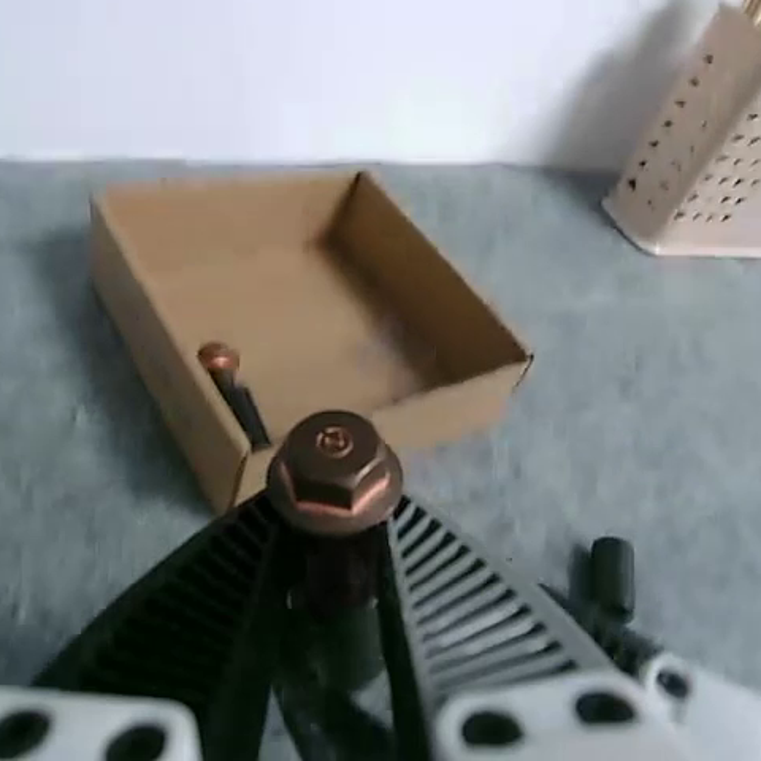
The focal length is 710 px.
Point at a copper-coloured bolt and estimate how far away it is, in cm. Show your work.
Position in the image: (332, 463)
Opposite edges: (295, 426), (369, 527)
Size in pixels = √((369 − 295)² + (527 − 426)²) = 125 px
Physical size ≈ 1.9 cm
Distance = focal length × physical size ÷ size in pixels = 710 × 1.9 ÷ 125 = 10.8 cm
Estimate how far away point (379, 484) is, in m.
0.112
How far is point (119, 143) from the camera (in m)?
0.419
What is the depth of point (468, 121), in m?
0.515
